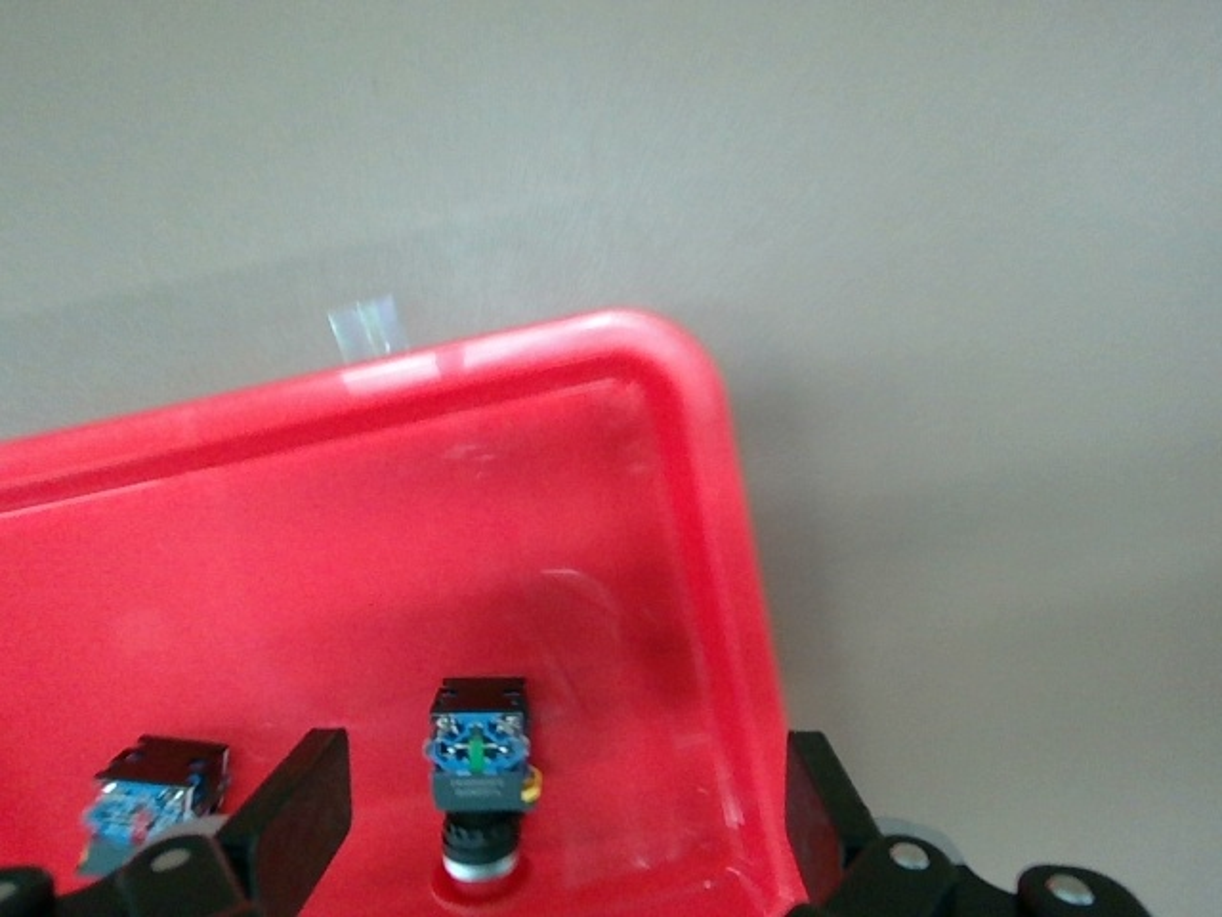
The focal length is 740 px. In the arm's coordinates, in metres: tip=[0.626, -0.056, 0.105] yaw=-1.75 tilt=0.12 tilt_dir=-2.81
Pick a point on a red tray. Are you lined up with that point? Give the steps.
Red tray: pixel (252, 568)
Where the gripper would land: (570, 575)
Gap right in the image: about -0.115 m
Gap up in the image: about 0.008 m
Image right, in the arm's axes = (cos(yaw), sin(yaw)) = (cos(-1.75), sin(-1.75)) = (-0.178, -0.984)
Image up, in the arm's axes = (-sin(yaw), cos(yaw)) = (0.984, -0.178)
Move = gap right * image right + gap up * image up = -0.115 * (-0.178, -0.984) + 0.008 * (0.984, -0.178) = (0.028, 0.112) m
New position = tip + move = (0.626, -0.056) + (0.028, 0.112) = (0.654, 0.056) m
Length of the move = sqrt(0.028^2 + 0.112^2) = 0.115 m
Lined up (within 0.02 m)? 0.115 >= 0.02, so no
